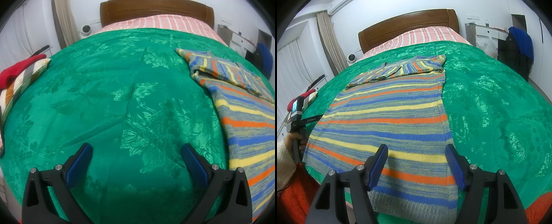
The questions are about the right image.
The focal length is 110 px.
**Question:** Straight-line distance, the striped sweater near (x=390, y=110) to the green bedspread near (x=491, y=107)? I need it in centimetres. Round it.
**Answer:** 18 centimetres

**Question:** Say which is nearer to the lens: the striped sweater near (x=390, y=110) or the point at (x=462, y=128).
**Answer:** the point at (x=462, y=128)

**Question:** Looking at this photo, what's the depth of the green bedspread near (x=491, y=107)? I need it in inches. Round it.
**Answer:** 6 inches

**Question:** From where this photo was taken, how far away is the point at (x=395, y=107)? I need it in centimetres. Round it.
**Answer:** 19 centimetres

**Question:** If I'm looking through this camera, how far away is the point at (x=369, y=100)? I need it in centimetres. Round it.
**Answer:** 23 centimetres

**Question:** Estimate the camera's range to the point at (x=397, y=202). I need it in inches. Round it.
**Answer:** 3 inches

